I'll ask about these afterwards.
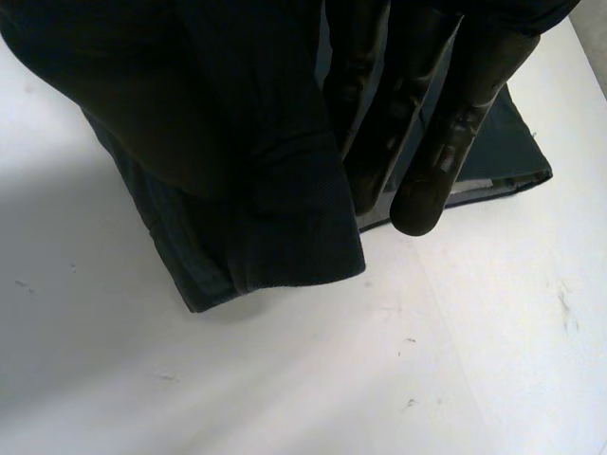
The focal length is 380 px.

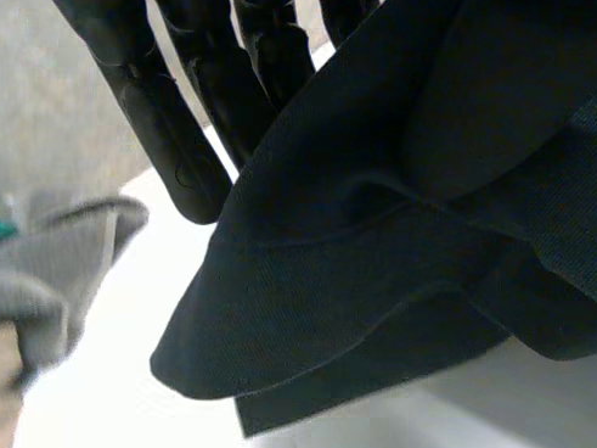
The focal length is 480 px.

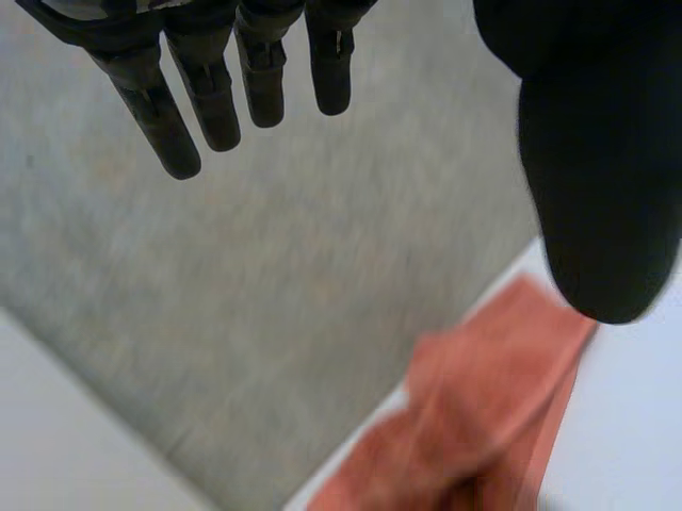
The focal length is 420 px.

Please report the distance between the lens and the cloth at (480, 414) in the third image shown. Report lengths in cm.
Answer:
~26.6 cm
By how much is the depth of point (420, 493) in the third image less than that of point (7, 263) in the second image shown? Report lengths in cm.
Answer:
16.4 cm
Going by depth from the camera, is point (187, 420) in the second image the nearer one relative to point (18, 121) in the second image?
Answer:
yes
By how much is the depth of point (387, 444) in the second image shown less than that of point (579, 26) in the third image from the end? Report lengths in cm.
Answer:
39.1 cm
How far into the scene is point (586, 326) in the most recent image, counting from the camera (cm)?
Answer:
~30.1 cm
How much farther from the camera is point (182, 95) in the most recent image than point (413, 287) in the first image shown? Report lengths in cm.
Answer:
23.9 cm
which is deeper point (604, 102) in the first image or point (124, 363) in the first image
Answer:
point (604, 102) in the first image
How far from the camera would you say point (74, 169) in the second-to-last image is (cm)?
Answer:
~61.7 cm
